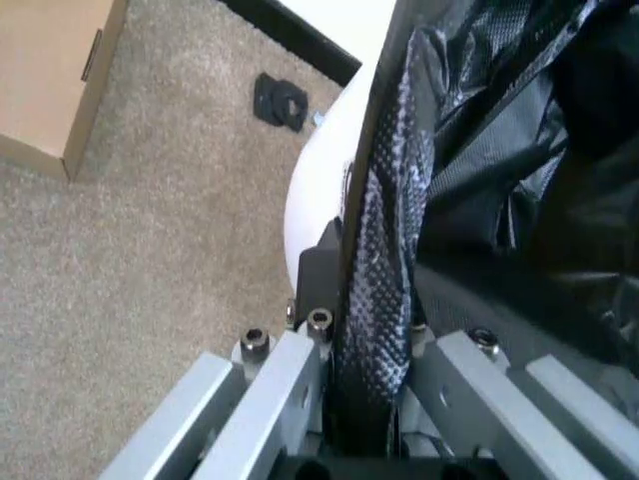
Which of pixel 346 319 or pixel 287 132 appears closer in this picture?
pixel 346 319

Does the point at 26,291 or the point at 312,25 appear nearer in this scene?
the point at 26,291

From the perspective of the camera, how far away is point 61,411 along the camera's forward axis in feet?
1.042

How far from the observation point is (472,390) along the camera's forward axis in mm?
69

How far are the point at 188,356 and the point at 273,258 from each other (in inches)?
5.79

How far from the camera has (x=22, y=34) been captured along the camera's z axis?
30.6 cm

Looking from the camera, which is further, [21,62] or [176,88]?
[176,88]

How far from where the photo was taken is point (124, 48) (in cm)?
40.2

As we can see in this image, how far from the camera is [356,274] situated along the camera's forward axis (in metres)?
0.083

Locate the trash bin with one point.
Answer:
[319, 175]

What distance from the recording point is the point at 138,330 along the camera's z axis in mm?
363

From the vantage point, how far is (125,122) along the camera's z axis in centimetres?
39.0

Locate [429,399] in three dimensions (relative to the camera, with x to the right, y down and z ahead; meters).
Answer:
(0.029, 0.031, 0.085)

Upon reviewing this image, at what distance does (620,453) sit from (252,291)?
405 millimetres

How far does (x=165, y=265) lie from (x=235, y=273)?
8.6 cm

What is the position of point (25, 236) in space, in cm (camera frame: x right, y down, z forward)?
(-29.9, -0.4, 32.6)

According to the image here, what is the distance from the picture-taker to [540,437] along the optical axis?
59mm

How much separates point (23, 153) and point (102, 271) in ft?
0.361
